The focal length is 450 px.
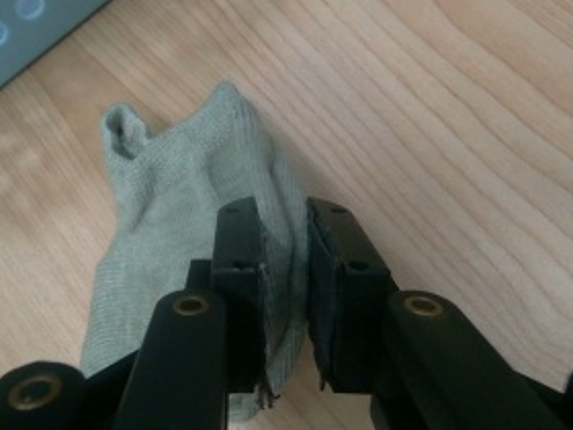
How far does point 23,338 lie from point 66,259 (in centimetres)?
2.8

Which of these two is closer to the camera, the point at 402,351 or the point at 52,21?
the point at 402,351

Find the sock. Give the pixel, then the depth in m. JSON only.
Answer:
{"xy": [193, 195], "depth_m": 0.115}

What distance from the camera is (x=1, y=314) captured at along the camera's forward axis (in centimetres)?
13.1

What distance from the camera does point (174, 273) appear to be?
11.1 cm

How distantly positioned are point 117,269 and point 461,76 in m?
0.12

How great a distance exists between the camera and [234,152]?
0.375 ft

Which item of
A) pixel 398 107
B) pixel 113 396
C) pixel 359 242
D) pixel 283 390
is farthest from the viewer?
pixel 398 107

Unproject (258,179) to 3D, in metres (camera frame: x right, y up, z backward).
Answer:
(-0.007, 0.009, -0.107)

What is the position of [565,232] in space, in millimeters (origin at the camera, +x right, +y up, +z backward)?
(82, -5, -142)

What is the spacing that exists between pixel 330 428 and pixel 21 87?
154 millimetres

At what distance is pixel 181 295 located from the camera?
0.07 meters

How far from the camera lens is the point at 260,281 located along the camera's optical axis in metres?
0.08

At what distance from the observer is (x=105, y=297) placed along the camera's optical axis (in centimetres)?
11.4

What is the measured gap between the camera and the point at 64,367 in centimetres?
5.8

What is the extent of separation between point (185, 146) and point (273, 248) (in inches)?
1.66

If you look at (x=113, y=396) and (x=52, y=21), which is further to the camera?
(x=52, y=21)

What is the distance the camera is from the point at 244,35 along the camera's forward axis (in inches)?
6.17
